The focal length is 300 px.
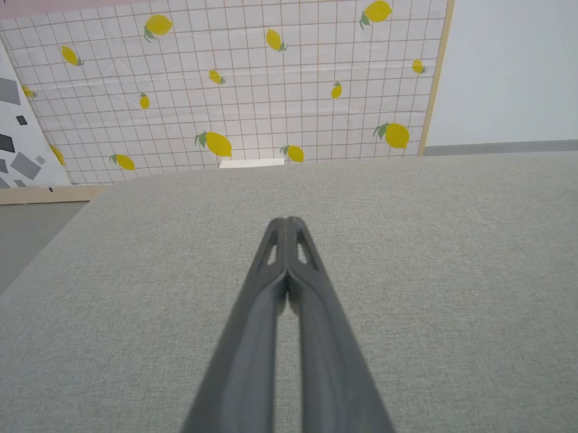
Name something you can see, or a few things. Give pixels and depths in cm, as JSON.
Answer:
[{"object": "lemon-patterned grid panel", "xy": [251, 91], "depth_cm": 86.3}]

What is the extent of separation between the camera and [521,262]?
281 millimetres

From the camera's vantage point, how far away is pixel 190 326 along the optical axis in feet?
0.804

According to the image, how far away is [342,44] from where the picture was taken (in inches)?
31.44

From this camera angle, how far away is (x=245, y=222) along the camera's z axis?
34.7 centimetres

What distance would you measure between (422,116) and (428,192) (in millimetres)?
661

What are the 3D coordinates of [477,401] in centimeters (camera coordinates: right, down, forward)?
(12.4, 12.2, 19.8)

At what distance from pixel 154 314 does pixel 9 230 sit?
1.132 meters

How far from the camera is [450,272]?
27.5 centimetres

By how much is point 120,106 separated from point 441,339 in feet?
3.308

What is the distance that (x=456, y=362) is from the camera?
21.6 centimetres

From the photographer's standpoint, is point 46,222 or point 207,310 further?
point 46,222

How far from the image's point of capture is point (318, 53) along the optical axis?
0.810 metres

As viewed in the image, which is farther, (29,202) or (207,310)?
(29,202)

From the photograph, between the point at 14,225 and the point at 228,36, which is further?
the point at 14,225

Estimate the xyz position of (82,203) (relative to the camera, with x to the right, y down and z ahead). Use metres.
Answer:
(-0.789, -0.050, 1.071)

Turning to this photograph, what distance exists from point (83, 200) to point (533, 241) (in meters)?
1.283

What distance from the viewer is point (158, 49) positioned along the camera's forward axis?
0.782 m
